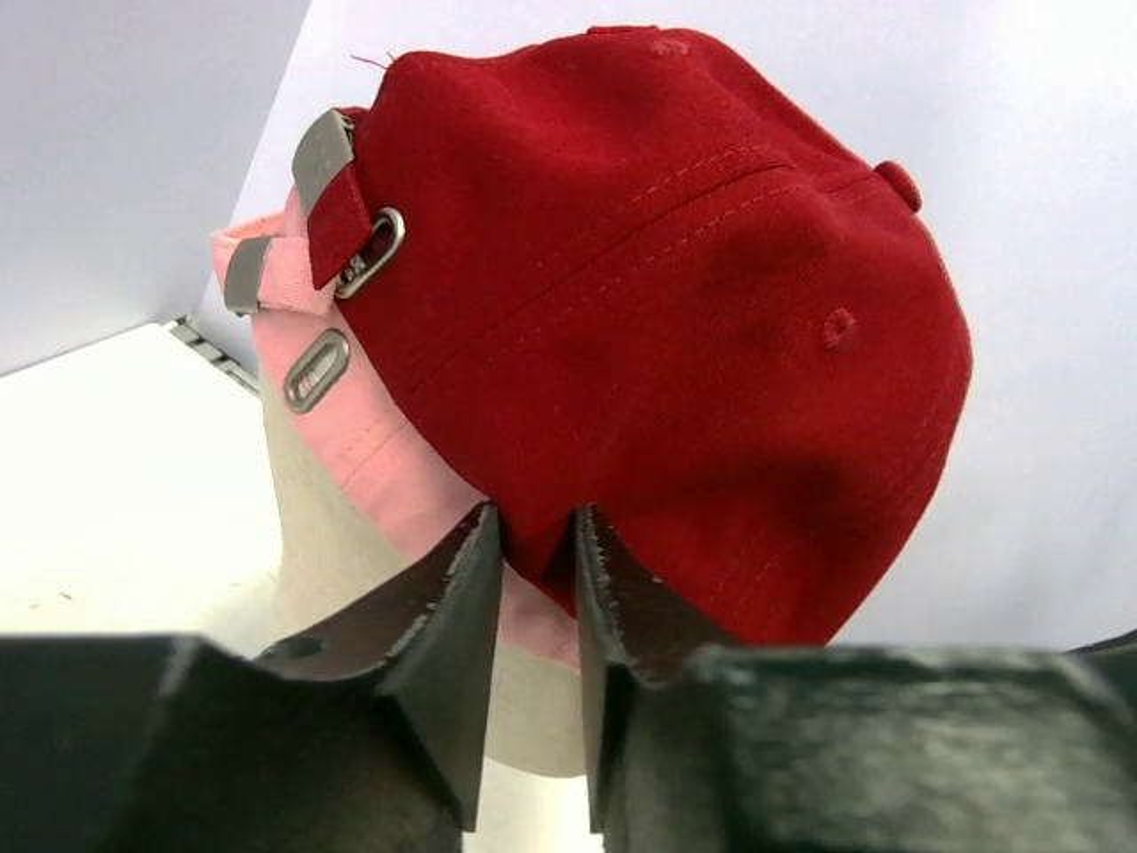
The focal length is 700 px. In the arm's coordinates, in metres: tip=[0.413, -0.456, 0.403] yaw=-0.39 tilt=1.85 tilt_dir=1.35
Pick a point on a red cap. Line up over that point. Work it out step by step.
Red cap: pixel (658, 306)
Where the gripper would land: (541, 514)
Gap right in the picture ≈ -0.003 m
Gap up in the picture ≈ 0.011 m
Picture right, in the arm's axes = (cos(yaw), sin(yaw)) = (cos(-0.39), sin(-0.39)) = (0.925, -0.380)
Picture up, in the arm's axes = (-sin(yaw), cos(yaw)) = (0.380, 0.925)
Move = gap right × picture right + gap up × picture up = -0.003 × (0.925, -0.380) + 0.011 × (0.380, 0.925) = (0.001, 0.011) m
Goal = tip + move = (0.413, -0.456) + (0.001, 0.011) = (0.414, -0.445) m
Length of the move = √(0.001² + 0.011²) = 0.011 m
Lined up to begin with (within 0.02 m)? 0.011 < 0.02, so yes
